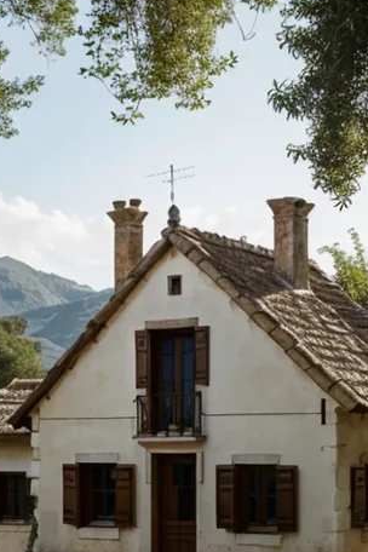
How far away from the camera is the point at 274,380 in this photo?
19.1m

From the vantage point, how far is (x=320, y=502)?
60.3 feet

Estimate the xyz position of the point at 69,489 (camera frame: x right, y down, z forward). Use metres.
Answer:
(-2.21, 4.13, 21.07)

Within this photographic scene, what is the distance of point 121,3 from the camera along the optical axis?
40.5ft

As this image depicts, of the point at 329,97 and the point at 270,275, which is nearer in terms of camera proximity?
the point at 329,97

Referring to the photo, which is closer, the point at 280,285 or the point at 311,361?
the point at 311,361

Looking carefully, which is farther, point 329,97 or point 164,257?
point 164,257

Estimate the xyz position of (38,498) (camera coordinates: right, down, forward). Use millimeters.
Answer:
(-2900, 4413, 21627)

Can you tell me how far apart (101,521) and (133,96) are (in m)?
10.9

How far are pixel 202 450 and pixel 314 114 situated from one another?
8809 mm

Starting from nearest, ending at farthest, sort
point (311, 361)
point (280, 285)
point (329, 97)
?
point (329, 97) < point (311, 361) < point (280, 285)

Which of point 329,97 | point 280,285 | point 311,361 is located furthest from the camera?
point 280,285

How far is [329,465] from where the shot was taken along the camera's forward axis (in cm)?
1837

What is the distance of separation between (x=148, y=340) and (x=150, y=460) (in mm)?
2234

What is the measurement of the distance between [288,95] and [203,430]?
28.4 feet

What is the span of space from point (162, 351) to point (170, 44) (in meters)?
8.94

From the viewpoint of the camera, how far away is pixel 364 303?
32.8 meters

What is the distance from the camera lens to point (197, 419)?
19.8m

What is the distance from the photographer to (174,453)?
20.1 metres

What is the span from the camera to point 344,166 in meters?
13.2

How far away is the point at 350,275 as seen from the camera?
3307cm

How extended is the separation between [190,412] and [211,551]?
2540 millimetres

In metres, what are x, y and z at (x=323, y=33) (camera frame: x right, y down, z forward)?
(1.51, -2.62, 12.06)
